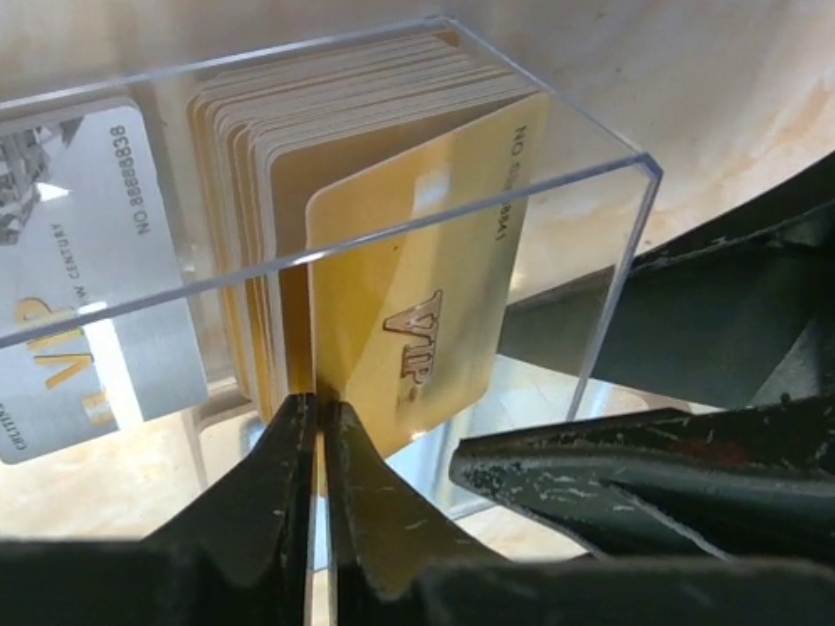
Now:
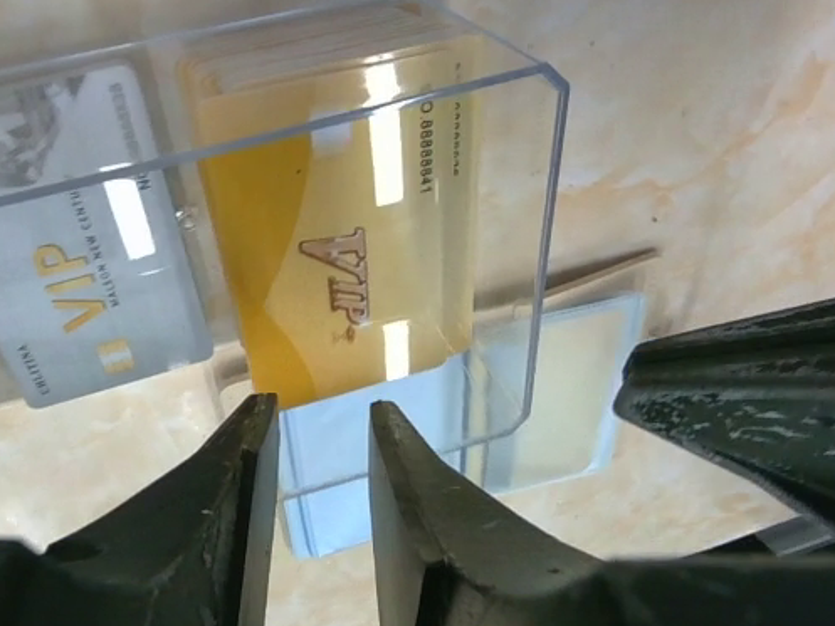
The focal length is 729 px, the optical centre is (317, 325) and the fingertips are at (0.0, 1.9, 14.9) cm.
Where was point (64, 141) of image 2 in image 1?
[55, 192]
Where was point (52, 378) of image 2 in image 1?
[31, 434]
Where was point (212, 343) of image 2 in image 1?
[206, 383]
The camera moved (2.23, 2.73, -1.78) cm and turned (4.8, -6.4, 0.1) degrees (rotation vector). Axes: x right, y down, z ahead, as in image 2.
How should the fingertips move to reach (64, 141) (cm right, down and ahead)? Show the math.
In image 1: (55, 192)
Lens distortion: small
With the camera's turn undone = (55, 192) rotated by (-4.8, 6.4, -0.1) degrees = (146, 258)
Shift in y = 258 − 141 = 117 px
Pixels from centre = 258 − 325 = -67 px
Depth = (focal length × move down − pixels from centre × move ahead) ÷ shift = (729 × 2.73 − (-67) × (-1.78)) ÷ 117 = (1990.17 − 119.26) ÷ 117 = 1870.91 ÷ 117 = 16.0 cm
Right of the camera = (x − centre x) × depth ÷ focal length = (64 − 317) × 16.0 ÷ 729 = -5.6 cm
Down from the camera = (y − centre y) × depth ÷ focal length = (141 − 325) × 16.0 ÷ 729 = -4.0 cm
Offset = (right, down, depth) − fingertips = (-5.6, -4.0, 16.0) − (0.0, 1.9, 14.9) = (-5.6, -5.9, 1.1) cm
Would the fingertips close on that exact spot? no
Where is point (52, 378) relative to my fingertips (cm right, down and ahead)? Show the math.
In image 1: (31, 434)
Lens distortion: small
With the camera's turn undone = (31, 434) rotated by (-4.8, 6.4, -0.1) degrees = (118, 493)
Shift in y = 493 − 378 = 115 px
Pixels from centre = 493 − 325 = 168 px
Depth = (focal length × move down − pixels from centre × move ahead) ÷ shift = (729 × 2.73 − 168 × (-1.78)) ÷ 115 = (1990.17 − (-299.04)) ÷ 115 = 2289.21 ÷ 115 = 19.9 cm
Right of the camera = (x − centre x) × depth ÷ focal length = (52 − 317) × 19.9 ÷ 729 = -7.2 cm
Down from the camera = (y − centre y) × depth ÷ focal length = (378 − 325) × 19.9 ÷ 729 = 1.4 cm
Offset = (right, down, depth) − fingertips = (-7.2, 1.4, 19.9) − (0.0, 1.9, 14.9) = (-7.2, -0.5, 5.0) cm
Would the fingertips close on that exact spot? no
